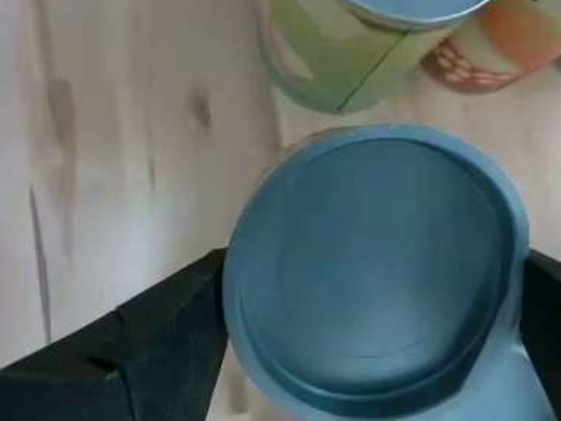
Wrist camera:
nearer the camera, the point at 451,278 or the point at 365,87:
The point at 451,278.
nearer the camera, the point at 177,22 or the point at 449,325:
The point at 449,325.
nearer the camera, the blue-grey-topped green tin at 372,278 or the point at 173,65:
The blue-grey-topped green tin at 372,278.
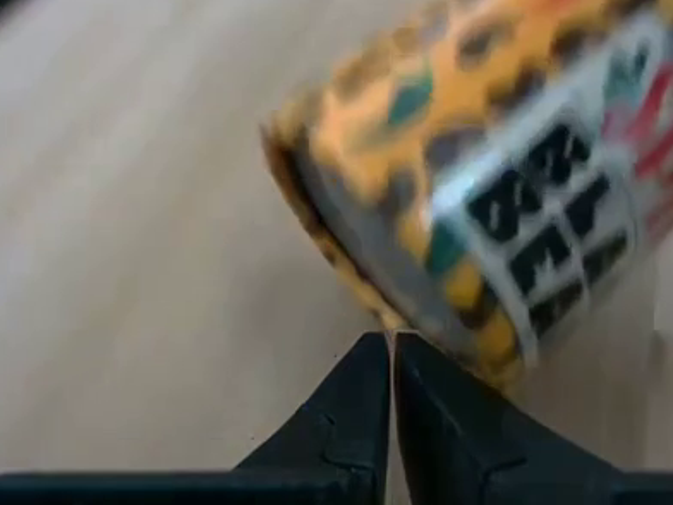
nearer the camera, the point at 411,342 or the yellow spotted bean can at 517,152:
The yellow spotted bean can at 517,152.
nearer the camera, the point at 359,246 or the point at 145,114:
The point at 359,246.
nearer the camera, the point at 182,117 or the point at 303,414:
The point at 303,414.
